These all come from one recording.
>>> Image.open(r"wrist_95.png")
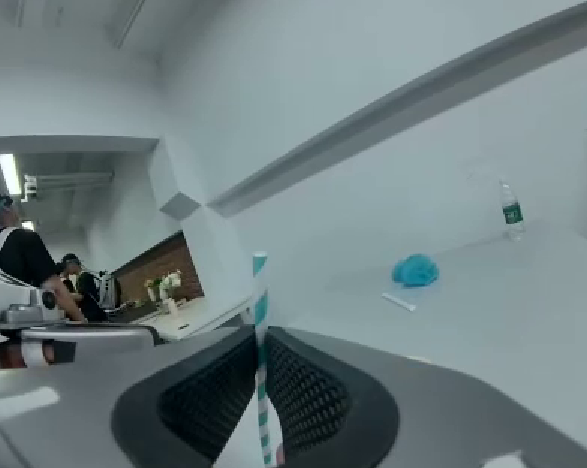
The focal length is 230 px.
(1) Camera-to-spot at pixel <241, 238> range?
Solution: approximately 5.6 feet
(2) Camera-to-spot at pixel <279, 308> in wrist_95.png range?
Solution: approximately 5.4 feet
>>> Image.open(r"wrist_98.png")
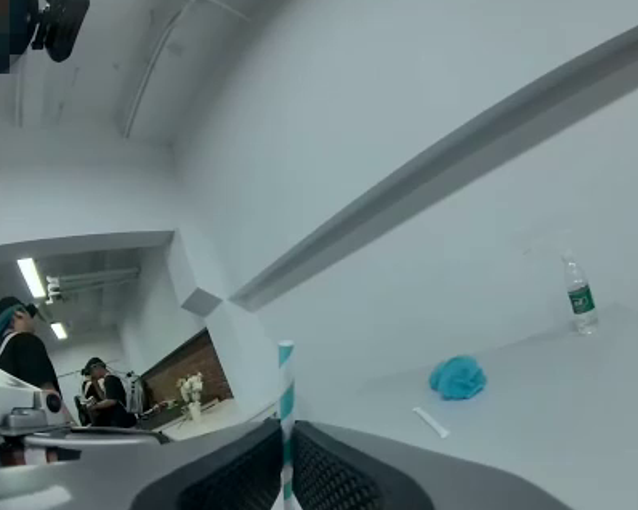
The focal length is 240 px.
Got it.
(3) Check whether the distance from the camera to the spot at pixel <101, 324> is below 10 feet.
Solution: no
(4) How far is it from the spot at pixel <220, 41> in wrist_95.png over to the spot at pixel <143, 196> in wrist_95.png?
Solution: approximately 6.3 feet
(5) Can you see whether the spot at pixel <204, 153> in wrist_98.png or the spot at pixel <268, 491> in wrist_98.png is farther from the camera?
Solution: the spot at pixel <204, 153> in wrist_98.png
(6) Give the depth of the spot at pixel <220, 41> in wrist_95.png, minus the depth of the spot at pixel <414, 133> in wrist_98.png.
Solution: 1.2 feet
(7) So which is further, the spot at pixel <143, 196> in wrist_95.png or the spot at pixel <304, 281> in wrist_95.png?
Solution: the spot at pixel <143, 196> in wrist_95.png
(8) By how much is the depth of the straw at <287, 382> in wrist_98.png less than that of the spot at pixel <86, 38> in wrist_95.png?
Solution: 3.0 feet
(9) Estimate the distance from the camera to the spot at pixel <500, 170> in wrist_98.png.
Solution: approximately 2.7 feet
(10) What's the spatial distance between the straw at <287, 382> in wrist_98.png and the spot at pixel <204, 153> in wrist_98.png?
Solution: approximately 6.4 feet
